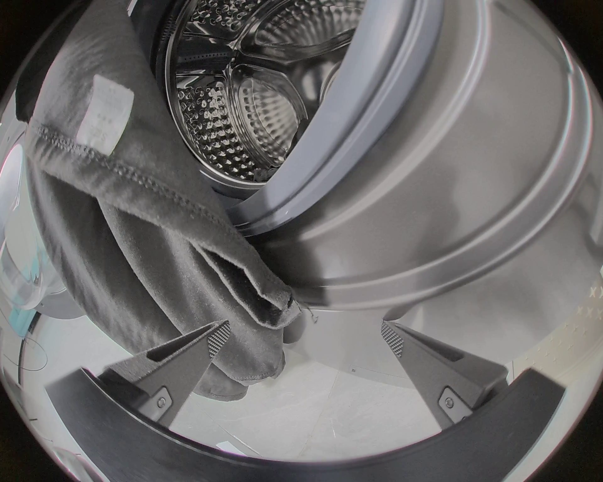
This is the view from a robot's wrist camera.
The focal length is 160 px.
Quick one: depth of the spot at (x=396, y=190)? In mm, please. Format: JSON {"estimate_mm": 56}
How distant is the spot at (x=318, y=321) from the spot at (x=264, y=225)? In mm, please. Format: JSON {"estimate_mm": 109}
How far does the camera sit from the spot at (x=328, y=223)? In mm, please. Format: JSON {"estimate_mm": 83}
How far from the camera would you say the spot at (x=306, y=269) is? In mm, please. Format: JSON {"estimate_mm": 113}
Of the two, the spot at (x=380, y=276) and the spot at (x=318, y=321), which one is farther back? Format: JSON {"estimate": "spot at (x=318, y=321)"}
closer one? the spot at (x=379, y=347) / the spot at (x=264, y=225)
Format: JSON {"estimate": "spot at (x=264, y=225)"}
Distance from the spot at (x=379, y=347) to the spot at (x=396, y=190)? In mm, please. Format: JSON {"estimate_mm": 151}
